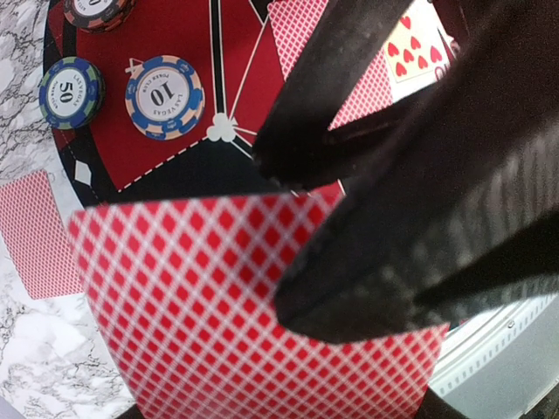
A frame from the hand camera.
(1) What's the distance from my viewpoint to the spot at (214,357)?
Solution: 4.3 centimeters
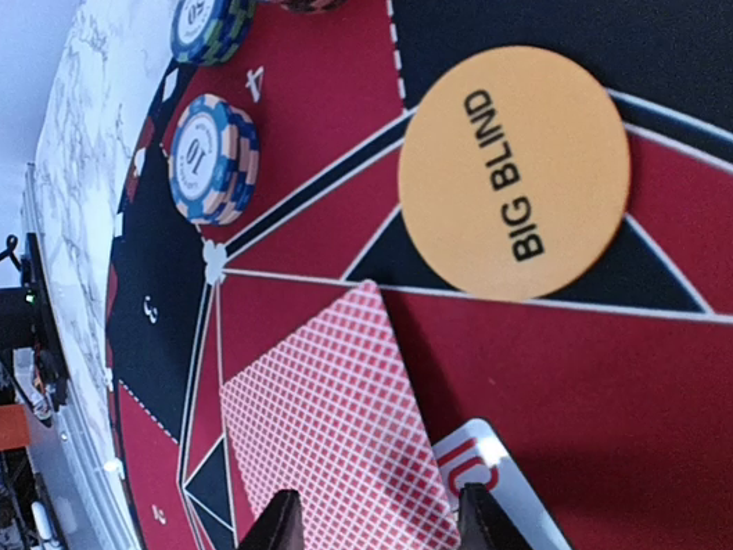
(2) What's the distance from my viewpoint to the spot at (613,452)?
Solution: 7.6 centimeters
